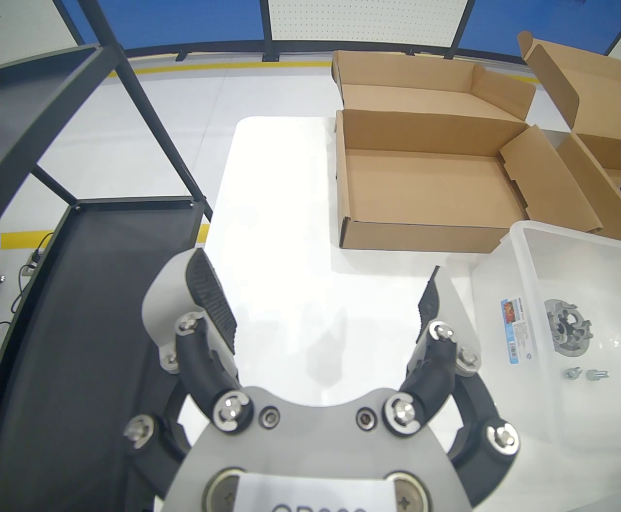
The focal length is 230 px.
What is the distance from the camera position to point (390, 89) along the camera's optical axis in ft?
1.591

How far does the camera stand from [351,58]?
0.465 metres

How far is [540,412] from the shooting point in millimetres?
165

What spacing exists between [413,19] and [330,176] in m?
2.204

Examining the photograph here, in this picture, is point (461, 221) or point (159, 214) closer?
point (461, 221)

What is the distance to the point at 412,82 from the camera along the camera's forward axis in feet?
1.612

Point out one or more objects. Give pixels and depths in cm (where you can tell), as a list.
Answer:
- black metal shelf cart [73, 272]: 49.1 cm
- clear plastic bin [527, 272]

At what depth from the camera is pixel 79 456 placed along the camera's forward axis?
0.319 meters

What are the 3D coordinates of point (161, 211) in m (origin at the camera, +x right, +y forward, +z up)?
(-0.365, 0.571, 0.117)

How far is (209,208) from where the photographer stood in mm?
594

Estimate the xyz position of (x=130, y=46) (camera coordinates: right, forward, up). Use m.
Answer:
(-1.396, 1.663, 1.666)

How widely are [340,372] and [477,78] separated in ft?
2.118

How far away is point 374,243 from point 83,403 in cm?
53.9

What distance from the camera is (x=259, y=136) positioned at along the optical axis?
41.3 centimetres

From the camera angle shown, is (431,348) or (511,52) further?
(511,52)

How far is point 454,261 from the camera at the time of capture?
12.04 inches

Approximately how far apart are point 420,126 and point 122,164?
144.3 centimetres
